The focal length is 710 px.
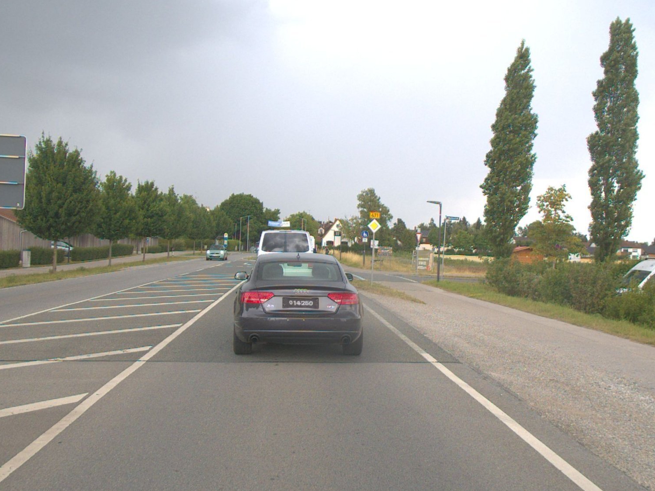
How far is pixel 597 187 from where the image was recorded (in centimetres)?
4871

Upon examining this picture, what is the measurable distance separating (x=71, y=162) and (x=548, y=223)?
26125mm

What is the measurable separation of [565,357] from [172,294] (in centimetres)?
1315

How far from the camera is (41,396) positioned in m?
6.86

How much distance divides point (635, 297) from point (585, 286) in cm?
241

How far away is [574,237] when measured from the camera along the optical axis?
33.1 metres

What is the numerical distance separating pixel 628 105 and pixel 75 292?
40.4m

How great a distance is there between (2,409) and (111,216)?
4682 centimetres

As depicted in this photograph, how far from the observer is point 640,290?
952 inches

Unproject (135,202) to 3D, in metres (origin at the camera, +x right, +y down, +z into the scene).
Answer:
(-14.48, -3.06, 52.78)

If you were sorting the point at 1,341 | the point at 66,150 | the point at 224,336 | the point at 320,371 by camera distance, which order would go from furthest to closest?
the point at 66,150
the point at 224,336
the point at 1,341
the point at 320,371

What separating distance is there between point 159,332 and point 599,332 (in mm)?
9631

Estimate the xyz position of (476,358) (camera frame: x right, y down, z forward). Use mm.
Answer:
(2139, 1552, 10247)

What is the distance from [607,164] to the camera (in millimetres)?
48085

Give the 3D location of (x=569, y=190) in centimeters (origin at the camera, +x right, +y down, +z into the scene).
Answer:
(1130, -244, 3341)

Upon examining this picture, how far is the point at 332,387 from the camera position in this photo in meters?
7.65

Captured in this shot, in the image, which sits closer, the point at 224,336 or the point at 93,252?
the point at 224,336

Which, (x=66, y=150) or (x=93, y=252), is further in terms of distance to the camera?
(x=93, y=252)

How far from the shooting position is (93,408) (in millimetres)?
6444

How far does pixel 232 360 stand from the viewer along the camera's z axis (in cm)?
922

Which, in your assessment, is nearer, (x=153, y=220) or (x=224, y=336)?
(x=224, y=336)

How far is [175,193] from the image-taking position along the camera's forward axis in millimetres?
76326

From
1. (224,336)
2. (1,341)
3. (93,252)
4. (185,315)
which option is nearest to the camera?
(1,341)
